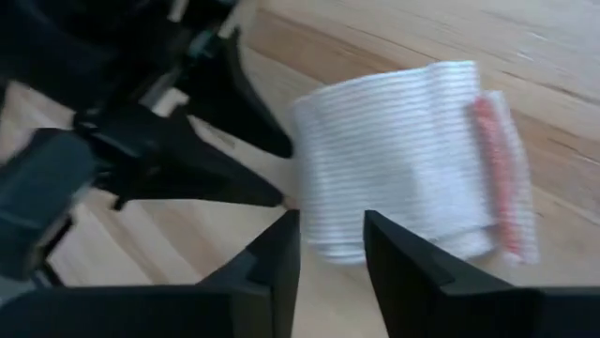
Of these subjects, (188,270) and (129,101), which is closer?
(129,101)

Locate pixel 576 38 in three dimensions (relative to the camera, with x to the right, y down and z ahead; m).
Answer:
(0.131, -0.064, 0.145)

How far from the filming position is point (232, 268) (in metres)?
0.065

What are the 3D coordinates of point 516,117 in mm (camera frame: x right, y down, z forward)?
(109, -27, 155)

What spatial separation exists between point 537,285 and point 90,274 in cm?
38.8

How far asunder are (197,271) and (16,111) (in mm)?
378

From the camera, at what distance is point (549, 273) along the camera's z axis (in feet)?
0.482

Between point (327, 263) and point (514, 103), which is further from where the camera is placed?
point (327, 263)

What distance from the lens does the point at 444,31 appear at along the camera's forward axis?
17.1 centimetres

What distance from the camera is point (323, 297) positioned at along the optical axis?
20.0 centimetres

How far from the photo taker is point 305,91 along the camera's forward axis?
21.0 cm

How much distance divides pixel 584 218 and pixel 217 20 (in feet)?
0.725

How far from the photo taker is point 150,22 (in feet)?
0.442

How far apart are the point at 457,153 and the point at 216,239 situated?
0.187 m

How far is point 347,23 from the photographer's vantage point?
0.649ft

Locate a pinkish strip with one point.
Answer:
(502,174)

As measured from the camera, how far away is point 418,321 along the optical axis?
0.215 ft

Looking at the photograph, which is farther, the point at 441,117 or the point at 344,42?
the point at 344,42
